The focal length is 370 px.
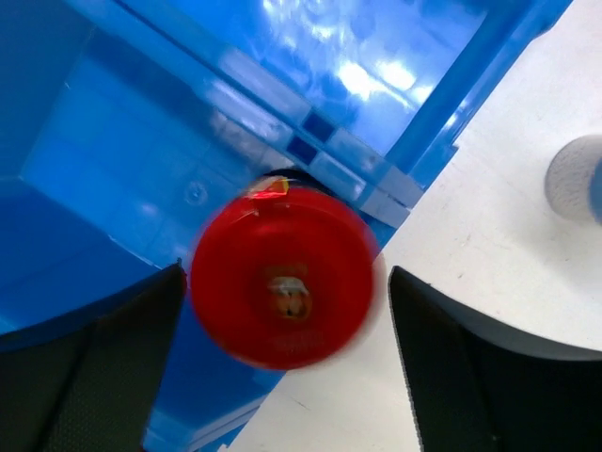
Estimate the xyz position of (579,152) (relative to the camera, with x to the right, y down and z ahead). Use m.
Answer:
(0.173, -0.049, 0.226)

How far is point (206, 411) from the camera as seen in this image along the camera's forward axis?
7.41 inches

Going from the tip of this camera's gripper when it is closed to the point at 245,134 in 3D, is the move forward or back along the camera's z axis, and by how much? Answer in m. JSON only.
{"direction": "forward", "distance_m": 0.097}

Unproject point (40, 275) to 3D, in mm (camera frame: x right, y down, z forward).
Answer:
(-141, 24, 198)

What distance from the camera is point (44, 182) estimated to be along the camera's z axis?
10.21 inches

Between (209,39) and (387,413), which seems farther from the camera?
(387,413)

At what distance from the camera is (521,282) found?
0.266m

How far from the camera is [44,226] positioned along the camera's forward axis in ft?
0.768

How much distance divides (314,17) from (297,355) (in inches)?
8.13

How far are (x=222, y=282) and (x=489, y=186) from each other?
20.9 centimetres

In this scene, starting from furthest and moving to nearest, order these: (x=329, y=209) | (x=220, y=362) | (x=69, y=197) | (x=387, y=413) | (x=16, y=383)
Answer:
(x=387, y=413)
(x=69, y=197)
(x=220, y=362)
(x=329, y=209)
(x=16, y=383)

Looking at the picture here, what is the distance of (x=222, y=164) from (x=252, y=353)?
0.159 metres

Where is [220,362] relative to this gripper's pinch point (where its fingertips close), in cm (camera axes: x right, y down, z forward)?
(-4.4, 6.4, 7.8)

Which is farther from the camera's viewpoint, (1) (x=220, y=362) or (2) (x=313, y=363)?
(1) (x=220, y=362)

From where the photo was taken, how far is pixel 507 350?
0.219 ft

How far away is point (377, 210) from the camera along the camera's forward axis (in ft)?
0.538

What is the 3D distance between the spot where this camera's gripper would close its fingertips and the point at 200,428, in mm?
95

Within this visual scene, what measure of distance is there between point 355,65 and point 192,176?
131mm

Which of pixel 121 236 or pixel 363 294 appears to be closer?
pixel 363 294

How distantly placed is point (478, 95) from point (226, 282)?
16.2cm

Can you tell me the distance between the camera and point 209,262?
11.9cm

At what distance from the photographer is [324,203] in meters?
0.120

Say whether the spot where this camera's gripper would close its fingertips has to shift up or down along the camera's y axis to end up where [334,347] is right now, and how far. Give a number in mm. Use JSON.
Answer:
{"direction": "down", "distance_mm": 22}

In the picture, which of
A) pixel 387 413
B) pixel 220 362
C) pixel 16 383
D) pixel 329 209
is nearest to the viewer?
pixel 16 383

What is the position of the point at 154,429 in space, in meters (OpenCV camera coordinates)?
(-0.069, 0.094, 0.173)

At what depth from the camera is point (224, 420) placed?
19.6cm

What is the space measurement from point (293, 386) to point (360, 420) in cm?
6.2
